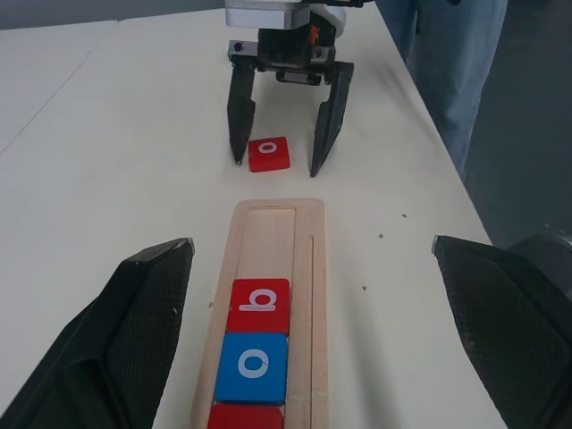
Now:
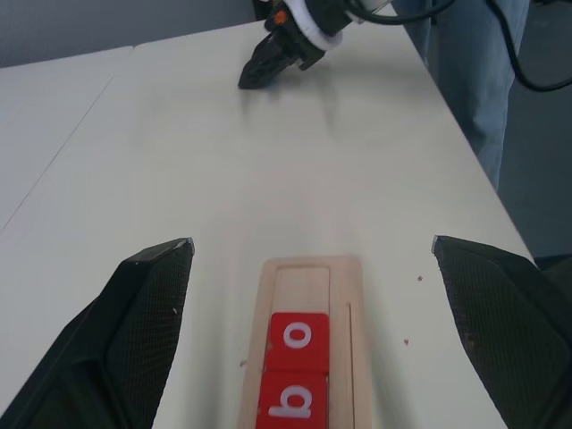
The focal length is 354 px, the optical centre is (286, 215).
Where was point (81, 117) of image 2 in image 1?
[62, 82]
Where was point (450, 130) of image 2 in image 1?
[417, 104]
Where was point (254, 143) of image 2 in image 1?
hidden
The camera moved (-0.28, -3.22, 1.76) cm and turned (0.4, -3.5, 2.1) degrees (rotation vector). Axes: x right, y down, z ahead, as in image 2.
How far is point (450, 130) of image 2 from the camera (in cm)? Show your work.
Same point in image 1: (417, 104)
Lens distortion: small
With the camera's turn undone = (417, 104) rotated by (-0.4, 3.5, -2.1) degrees = (438, 99)
Disparity in y = 99 − 130 = -31 px
Pixels from centre = 99 − 215 = -116 px
Depth = (focal length × move down − pixels from centre × move ahead) ÷ disparity = (354 × (-3.22) − (-116) × 1.76) ÷ (-31) = (-1139.88 − (-204.16)) ÷ (-31) = -935.72 ÷ (-31) = 30.2 cm
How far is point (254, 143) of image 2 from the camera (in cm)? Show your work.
Same point in image 1: hidden, so can't triangulate
Estimated depth ≈ 33.3 cm
